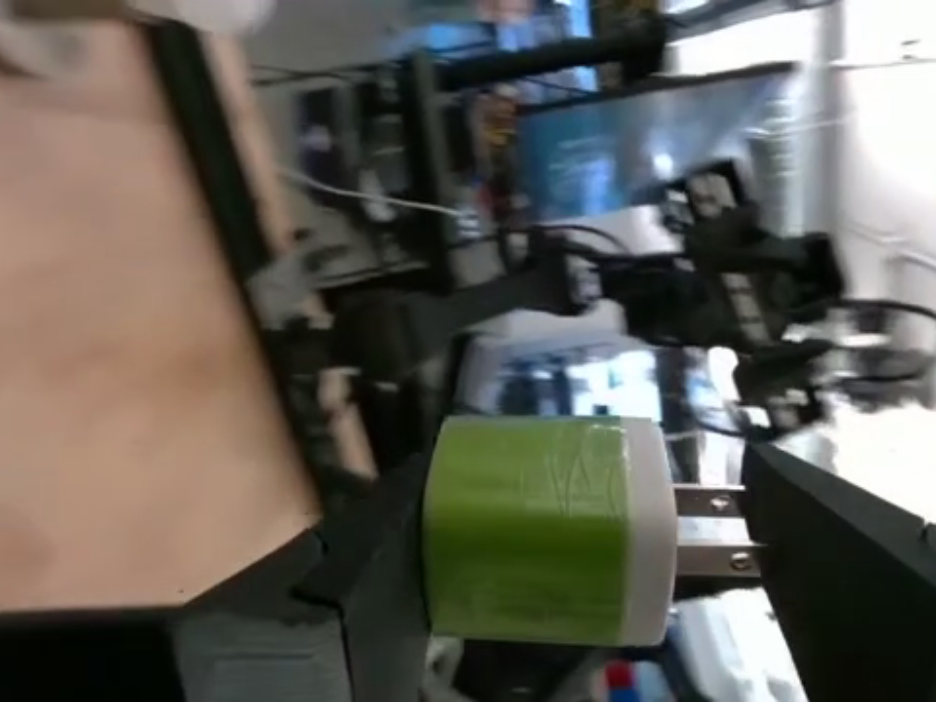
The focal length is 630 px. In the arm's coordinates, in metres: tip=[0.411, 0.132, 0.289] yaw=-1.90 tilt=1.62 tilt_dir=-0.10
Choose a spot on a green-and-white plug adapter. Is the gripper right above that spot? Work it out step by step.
Green-and-white plug adapter: pixel (546, 527)
Spot straight below the gripper: left of the picture
Error right in the picture ≈ -0.002 m
Error up in the picture ≈ -0.027 m
Picture right, in the arm's axes = (cos(yaw), sin(yaw)) = (cos(-1.90), sin(-1.90)) = (-0.323, -0.946)
Picture up, in the arm's axes = (-sin(yaw), cos(yaw)) = (0.946, -0.323)
Move = error right × picture right + error up × picture up = -0.002 × (-0.323, -0.946) + (-0.027) × (0.946, -0.323) = (-0.025, 0.011) m
Goal = tip + move = (0.411, 0.132) + (-0.025, 0.011) = (0.386, 0.143) m
Length of the move = √((-0.025)² + 0.011²) = 0.027 m
Lined up (within 0.02 m)? 0.027 ≥ 0.02, so no
